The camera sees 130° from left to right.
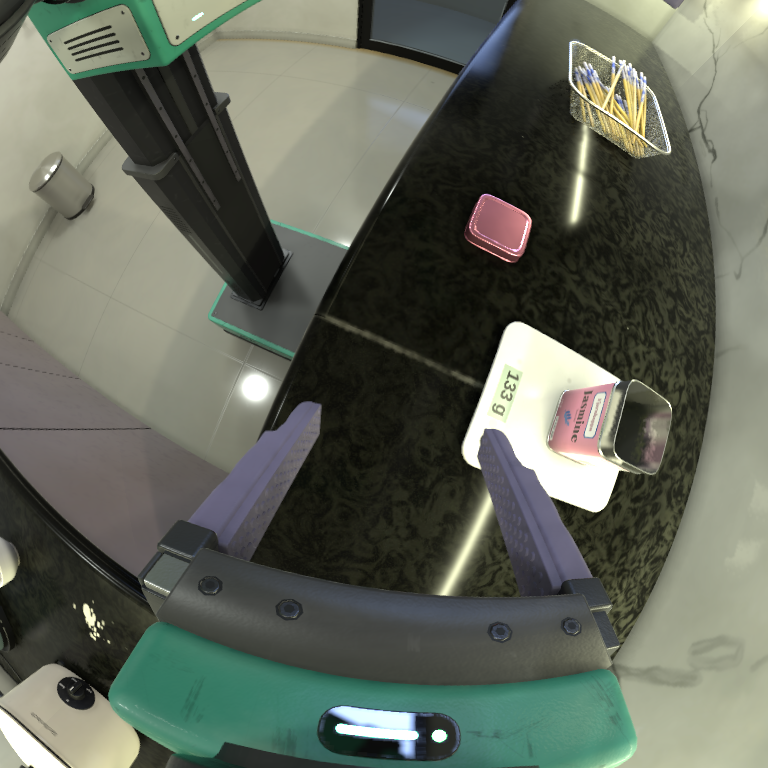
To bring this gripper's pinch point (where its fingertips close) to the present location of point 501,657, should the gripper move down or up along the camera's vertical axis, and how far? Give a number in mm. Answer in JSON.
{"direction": "down", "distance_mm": 22}

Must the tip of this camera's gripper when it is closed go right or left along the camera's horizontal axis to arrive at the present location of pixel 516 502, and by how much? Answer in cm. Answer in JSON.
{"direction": "right", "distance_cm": 3.7}

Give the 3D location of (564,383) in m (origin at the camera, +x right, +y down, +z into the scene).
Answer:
(0.209, -0.001, 0.355)

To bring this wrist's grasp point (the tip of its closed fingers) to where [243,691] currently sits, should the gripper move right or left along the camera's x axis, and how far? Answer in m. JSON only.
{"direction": "left", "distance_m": 0.028}

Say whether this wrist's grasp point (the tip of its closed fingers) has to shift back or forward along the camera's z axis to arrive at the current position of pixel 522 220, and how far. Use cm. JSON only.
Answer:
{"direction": "forward", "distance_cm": 21.0}

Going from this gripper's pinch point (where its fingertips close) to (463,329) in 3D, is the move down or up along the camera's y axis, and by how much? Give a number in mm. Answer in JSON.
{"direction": "up", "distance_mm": 85}

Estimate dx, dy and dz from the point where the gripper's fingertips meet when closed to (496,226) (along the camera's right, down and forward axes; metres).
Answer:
(0.130, -0.217, 0.205)

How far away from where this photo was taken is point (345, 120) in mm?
1350

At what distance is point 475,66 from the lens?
43.6 centimetres

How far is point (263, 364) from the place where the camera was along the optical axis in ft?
3.929

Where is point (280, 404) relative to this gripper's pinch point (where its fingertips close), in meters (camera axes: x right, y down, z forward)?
(-0.118, -0.002, 0.181)

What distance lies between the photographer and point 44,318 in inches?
44.15

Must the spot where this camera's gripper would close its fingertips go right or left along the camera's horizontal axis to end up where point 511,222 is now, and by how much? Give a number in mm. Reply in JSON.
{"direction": "right", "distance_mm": 152}

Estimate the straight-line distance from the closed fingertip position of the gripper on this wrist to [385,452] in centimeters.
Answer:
19.0

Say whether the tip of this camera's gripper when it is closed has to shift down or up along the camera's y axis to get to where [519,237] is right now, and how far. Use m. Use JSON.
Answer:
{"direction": "up", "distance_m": 0.206}

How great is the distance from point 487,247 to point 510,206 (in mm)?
73

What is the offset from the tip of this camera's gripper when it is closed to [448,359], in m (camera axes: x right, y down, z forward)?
(0.062, -0.050, 0.199)

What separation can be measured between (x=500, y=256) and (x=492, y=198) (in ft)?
0.265

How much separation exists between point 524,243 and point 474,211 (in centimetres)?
7.3

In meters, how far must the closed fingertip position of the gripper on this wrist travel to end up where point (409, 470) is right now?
0.196
